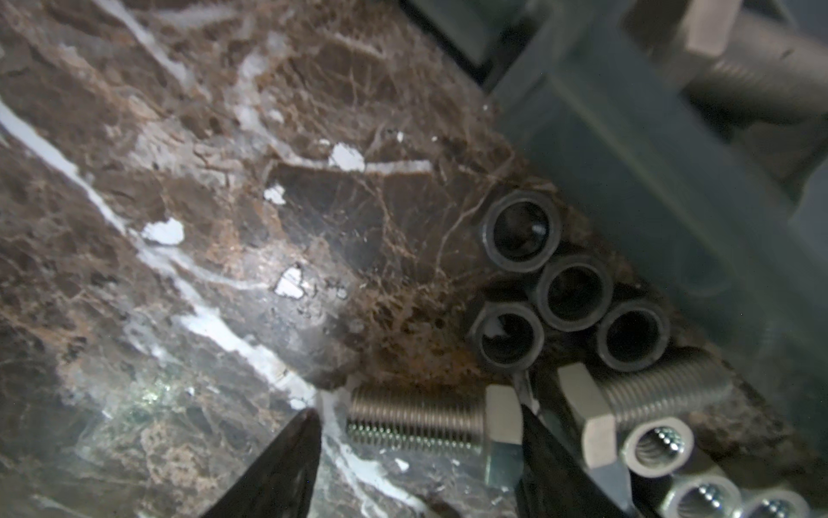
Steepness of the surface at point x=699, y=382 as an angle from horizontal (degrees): 29 degrees
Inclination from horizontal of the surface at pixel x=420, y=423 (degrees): 29 degrees
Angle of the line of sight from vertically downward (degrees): 14 degrees
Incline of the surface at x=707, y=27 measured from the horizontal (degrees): 10 degrees
